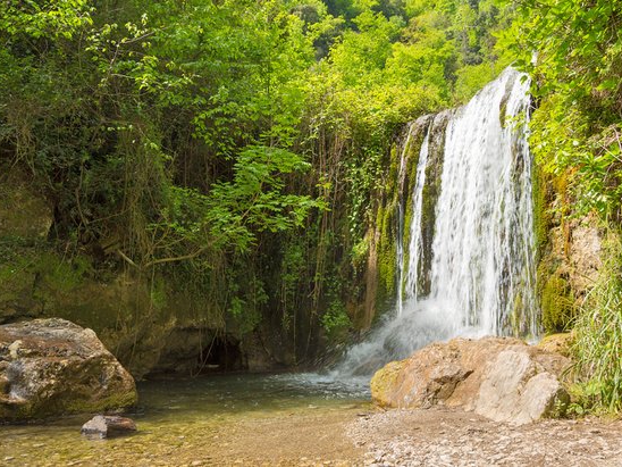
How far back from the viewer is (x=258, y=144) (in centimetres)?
924

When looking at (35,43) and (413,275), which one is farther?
(413,275)

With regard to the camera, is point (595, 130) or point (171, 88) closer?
point (595, 130)

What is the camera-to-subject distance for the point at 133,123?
7974 mm

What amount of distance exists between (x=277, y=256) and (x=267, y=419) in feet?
18.7

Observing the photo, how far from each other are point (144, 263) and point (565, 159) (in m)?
6.36

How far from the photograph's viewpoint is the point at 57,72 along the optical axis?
7468 mm

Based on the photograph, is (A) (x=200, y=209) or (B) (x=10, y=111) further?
(A) (x=200, y=209)

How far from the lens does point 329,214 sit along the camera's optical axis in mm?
10931

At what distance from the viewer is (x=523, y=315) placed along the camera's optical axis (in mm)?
6994

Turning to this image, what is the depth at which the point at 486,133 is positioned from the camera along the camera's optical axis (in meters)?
8.68

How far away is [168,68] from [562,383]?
284 inches

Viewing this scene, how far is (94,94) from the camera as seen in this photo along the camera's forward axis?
7.93 meters

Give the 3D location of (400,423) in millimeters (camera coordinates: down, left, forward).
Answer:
(1542, -726, 4331)

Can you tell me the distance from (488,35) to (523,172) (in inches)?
931

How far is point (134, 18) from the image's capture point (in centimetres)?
832

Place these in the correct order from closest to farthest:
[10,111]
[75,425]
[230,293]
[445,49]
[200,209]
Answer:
[75,425], [10,111], [200,209], [230,293], [445,49]

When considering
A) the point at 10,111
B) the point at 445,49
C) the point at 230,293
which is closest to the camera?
the point at 10,111

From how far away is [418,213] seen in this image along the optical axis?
9697 mm

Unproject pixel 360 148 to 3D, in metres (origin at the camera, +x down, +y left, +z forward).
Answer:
(-1.78, -1.04, 11.20)

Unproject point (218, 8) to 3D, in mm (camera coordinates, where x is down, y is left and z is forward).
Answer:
(-4137, 1697, 9933)

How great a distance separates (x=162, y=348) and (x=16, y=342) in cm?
371

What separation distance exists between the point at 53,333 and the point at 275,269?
513 cm
